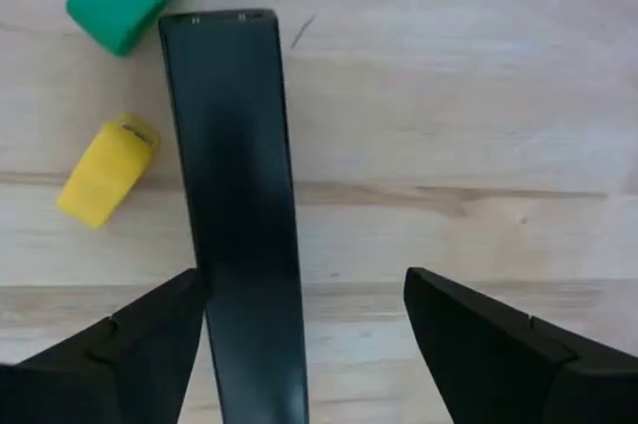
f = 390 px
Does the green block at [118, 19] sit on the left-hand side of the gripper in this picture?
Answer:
Yes
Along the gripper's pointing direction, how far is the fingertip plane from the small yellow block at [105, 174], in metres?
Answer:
0.022
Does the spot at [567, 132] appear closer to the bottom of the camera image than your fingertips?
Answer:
No
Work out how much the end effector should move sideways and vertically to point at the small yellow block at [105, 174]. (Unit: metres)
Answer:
left: 0.061, up: 0.025
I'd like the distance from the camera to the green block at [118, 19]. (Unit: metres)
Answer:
0.106
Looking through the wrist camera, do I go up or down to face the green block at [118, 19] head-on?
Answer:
up
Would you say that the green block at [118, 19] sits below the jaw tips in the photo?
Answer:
No
